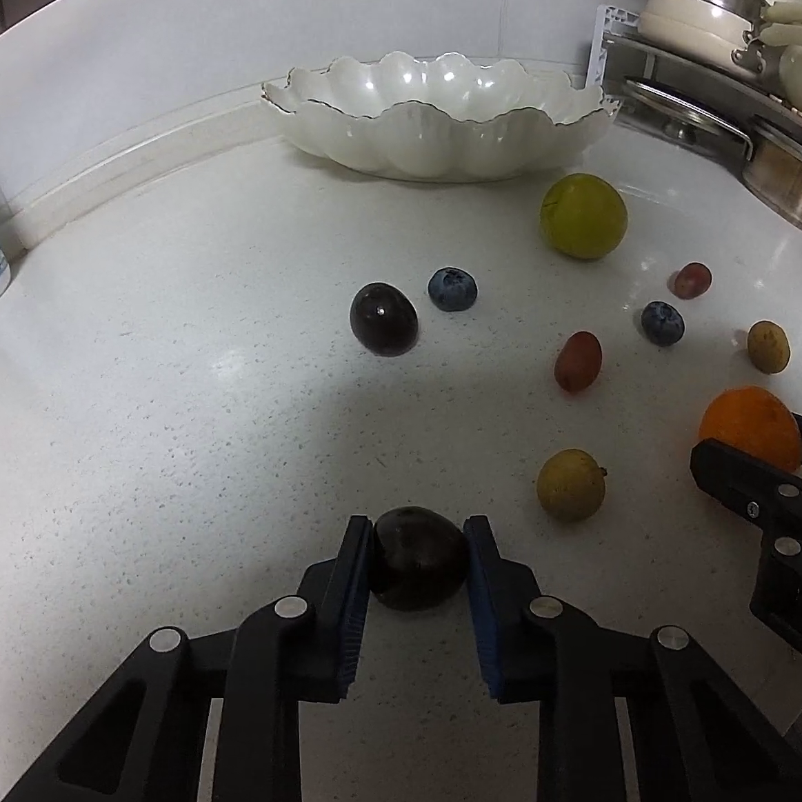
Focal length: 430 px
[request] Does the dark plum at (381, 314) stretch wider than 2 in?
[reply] No.
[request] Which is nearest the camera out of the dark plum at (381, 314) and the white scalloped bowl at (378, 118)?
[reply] The dark plum.
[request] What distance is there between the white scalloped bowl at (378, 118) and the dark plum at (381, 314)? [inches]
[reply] About 5.1 in.
